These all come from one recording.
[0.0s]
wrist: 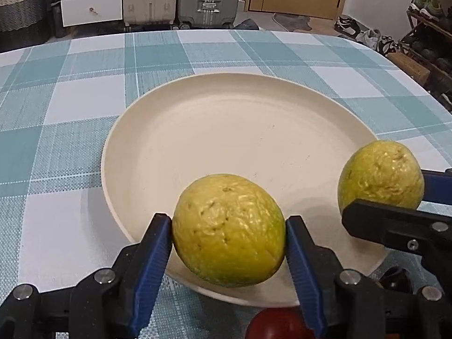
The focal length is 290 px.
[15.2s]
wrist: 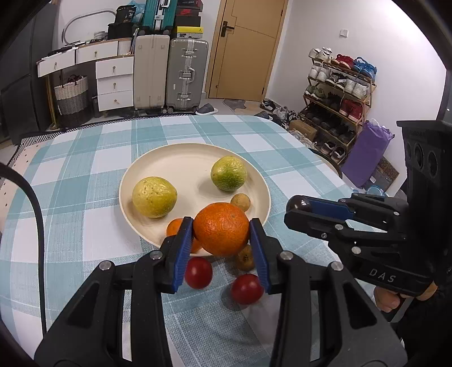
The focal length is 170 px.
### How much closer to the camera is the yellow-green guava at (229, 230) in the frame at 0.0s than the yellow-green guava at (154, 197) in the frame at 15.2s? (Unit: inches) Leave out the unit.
3.4

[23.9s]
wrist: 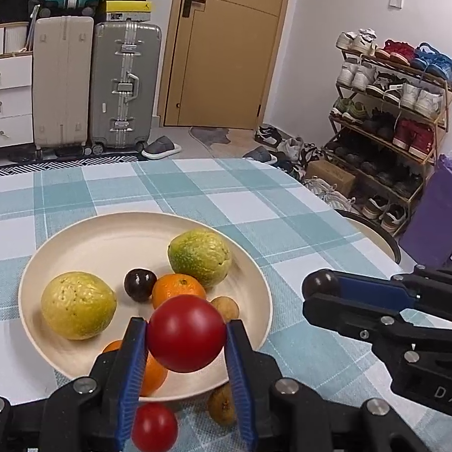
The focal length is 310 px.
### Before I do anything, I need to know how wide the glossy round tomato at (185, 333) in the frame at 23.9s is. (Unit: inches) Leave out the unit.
1.2

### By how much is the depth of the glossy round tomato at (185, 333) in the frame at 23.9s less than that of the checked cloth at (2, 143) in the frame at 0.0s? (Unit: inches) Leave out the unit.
3.9

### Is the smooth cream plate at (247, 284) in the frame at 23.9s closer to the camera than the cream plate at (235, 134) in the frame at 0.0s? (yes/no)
no

